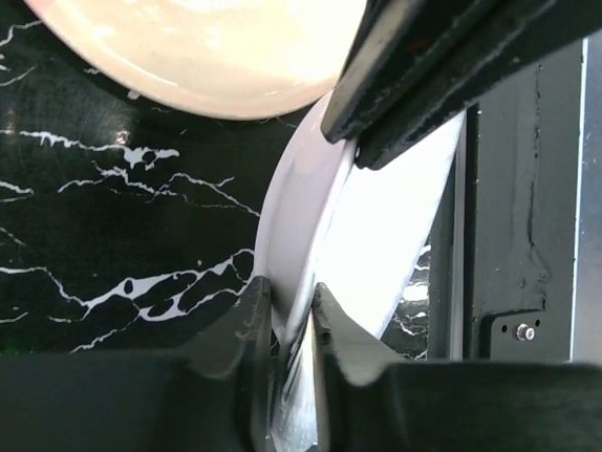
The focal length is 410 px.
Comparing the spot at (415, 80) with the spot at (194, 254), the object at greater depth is the spot at (194, 254).
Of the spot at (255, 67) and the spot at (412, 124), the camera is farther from the spot at (255, 67).
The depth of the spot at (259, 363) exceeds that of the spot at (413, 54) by 0.027 m.
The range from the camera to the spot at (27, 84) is 0.186 m.
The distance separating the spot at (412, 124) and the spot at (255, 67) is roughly 0.165 m.
